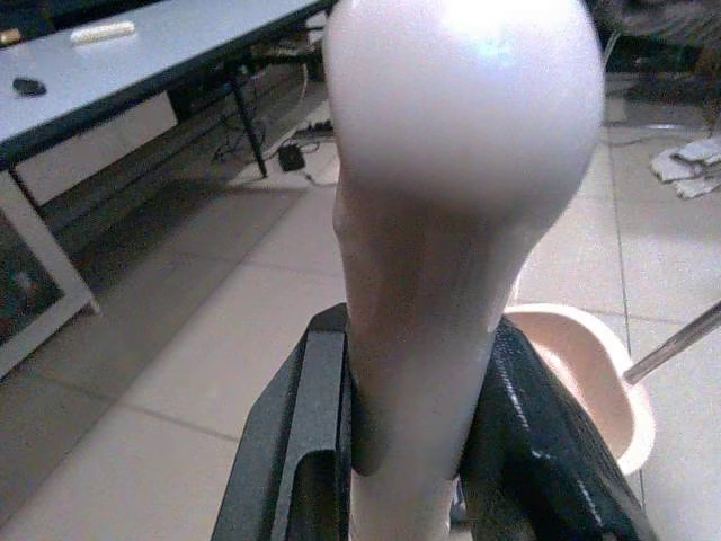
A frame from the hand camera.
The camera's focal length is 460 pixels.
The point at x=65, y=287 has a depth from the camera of 116.0 centimeters.
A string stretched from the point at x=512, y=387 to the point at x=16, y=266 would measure 129.7 centimeters.
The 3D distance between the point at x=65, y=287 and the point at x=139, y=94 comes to 80.2 centimeters.
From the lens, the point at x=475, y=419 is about 6.9 centimeters away.
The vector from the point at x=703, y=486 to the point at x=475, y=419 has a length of 86.0 centimeters.
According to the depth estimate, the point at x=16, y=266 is 106.1 centimeters from the camera.
